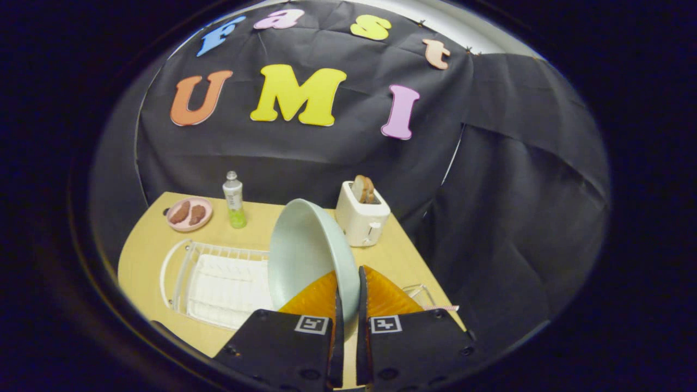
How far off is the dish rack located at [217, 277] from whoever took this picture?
Somewhere near 303 mm.
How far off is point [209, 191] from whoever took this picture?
Somewhere near 637 mm.
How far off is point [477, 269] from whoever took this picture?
Somewhere near 606 mm.
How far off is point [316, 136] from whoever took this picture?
Somewhere near 673 mm.
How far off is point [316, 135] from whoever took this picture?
Somewhere near 670 mm.
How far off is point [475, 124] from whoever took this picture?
Somewhere near 681 mm.
